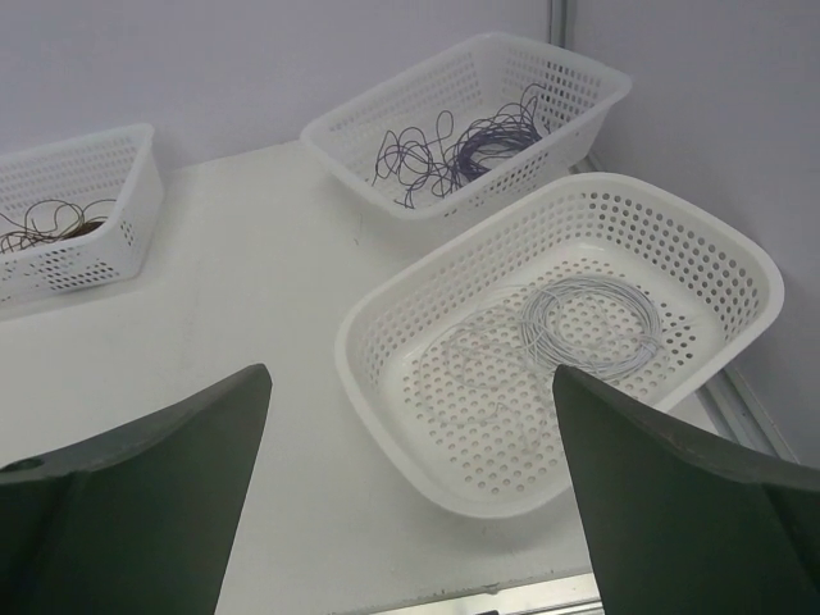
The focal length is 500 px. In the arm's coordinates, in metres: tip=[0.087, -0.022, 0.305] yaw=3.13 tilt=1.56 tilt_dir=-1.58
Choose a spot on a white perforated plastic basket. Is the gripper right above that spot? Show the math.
White perforated plastic basket: at (713, 285)
Going straight down, the gripper lands at: (479, 580)
Gap right in the picture ≈ 0.237 m
Gap up in the picture ≈ 0.230 m
Picture right, in the arm's axes = (cos(yaw), sin(yaw)) = (cos(3.13), sin(3.13)) = (-1.000, 0.012)
Picture up, in the arm's axes = (-sin(yaw), cos(yaw)) = (-0.012, -1.000)
Move = gap right * picture right + gap up * picture up = 0.237 * (-1.000, 0.012) + 0.230 * (-0.012, -1.000) = (-0.240, -0.227) m
Target = tip + move = (0.087, -0.022) + (-0.240, -0.227) = (-0.153, -0.249) m
Distance to move = sqrt((-0.240)^2 + (-0.227)^2) = 0.330 m
Lined up (within 0.02 m)? 0.330 >= 0.02, so no
